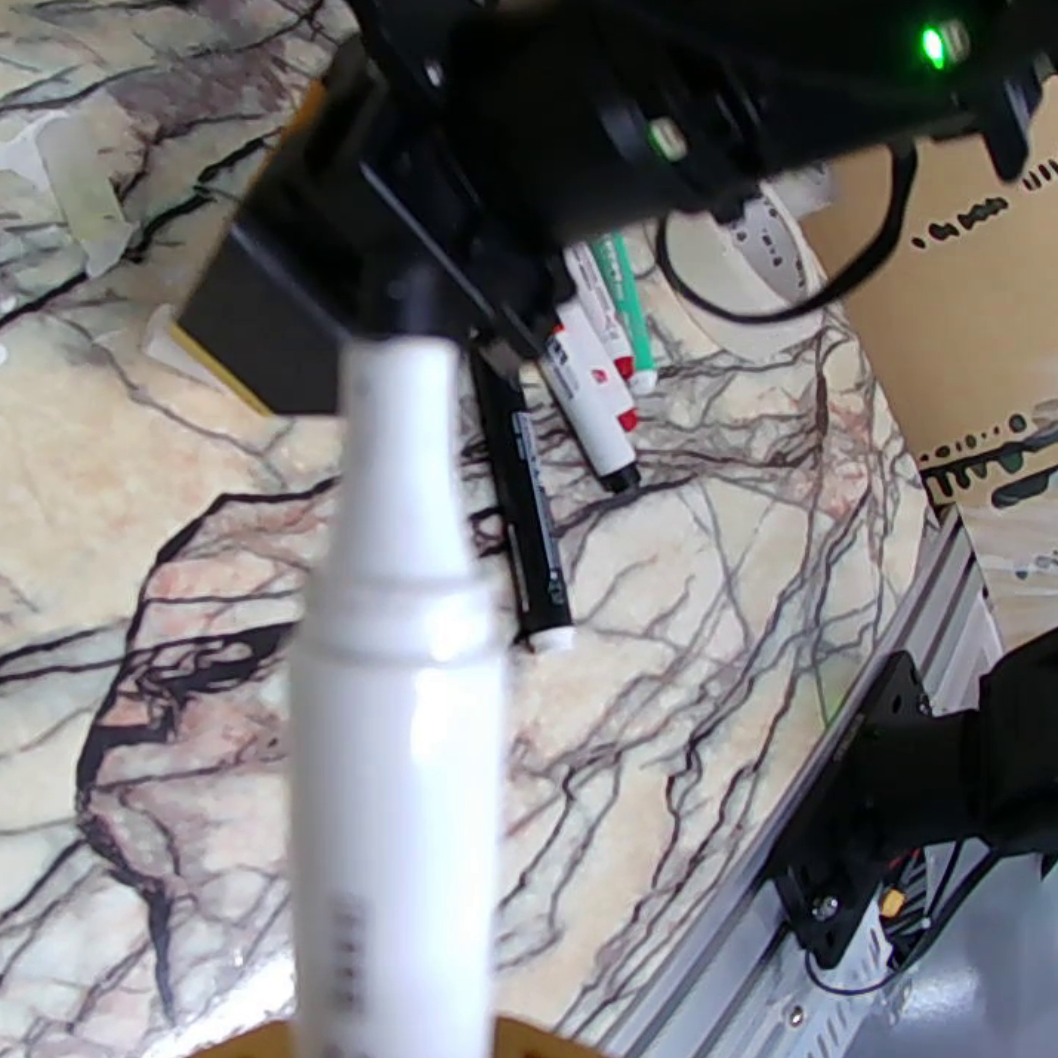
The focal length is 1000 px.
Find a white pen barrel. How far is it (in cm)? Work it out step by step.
Location: (394, 665)
Endpoints: (290, 847), (497, 847)
Size in pixels = 497 − 290 = 207 px
Actual size ≈ 1.3 cm
Distance = focal length × actual size ÷ size in pixels = 1000 × 1.3 ÷ 207 = 6.3 cm
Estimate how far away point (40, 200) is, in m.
0.255
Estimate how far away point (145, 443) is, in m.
0.257
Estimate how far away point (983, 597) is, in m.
0.644
